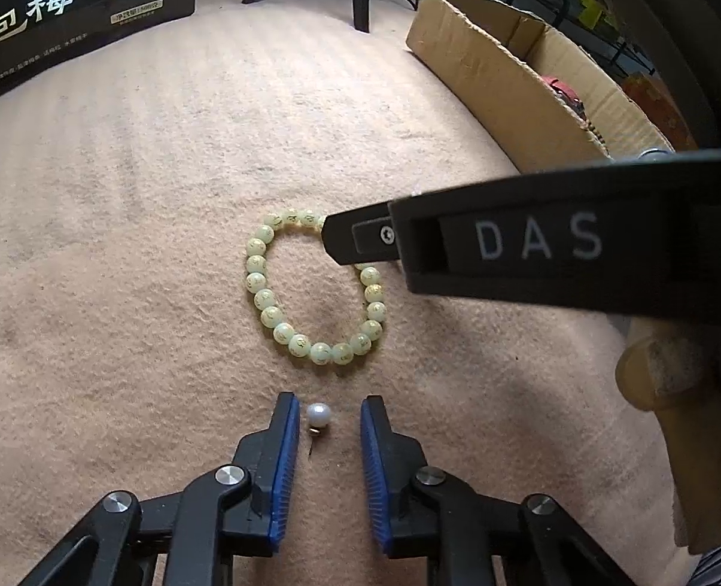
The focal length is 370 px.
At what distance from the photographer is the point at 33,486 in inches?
3.12

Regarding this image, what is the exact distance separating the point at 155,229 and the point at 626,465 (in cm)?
26.5

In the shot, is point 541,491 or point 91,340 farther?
point 541,491

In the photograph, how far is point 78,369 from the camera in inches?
4.10

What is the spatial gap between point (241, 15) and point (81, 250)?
0.258 m

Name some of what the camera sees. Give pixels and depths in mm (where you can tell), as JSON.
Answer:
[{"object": "small pearl stud earring", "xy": [317, 416], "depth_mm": 119}, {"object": "tan felt-covered counter", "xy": [87, 270], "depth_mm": 121}, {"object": "pale green bead bracelet", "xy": [273, 318]}]

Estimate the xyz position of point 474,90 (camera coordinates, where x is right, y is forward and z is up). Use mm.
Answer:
(81, 220, 139)

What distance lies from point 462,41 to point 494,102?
0.160 ft

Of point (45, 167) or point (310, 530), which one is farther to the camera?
point (45, 167)

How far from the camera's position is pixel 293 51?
224mm

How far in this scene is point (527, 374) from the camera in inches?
6.02

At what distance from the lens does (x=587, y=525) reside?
0.128 meters

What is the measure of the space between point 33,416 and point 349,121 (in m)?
0.211

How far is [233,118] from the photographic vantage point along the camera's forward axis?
17.7 centimetres

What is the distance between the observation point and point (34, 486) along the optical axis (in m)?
0.079

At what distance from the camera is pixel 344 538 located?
4.16 inches

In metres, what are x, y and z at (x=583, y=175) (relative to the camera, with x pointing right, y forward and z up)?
(0.025, 0.034, 0.013)

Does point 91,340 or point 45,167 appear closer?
point 91,340
